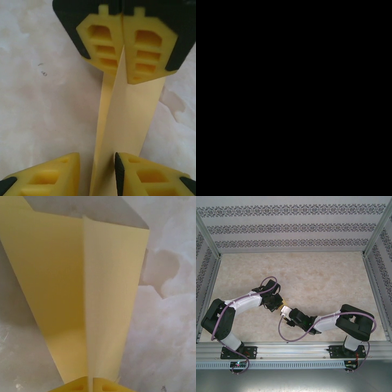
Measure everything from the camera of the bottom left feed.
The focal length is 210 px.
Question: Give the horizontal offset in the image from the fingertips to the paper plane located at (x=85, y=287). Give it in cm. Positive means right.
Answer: -0.4

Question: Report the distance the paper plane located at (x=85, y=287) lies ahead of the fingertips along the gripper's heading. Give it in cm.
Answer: 3.6

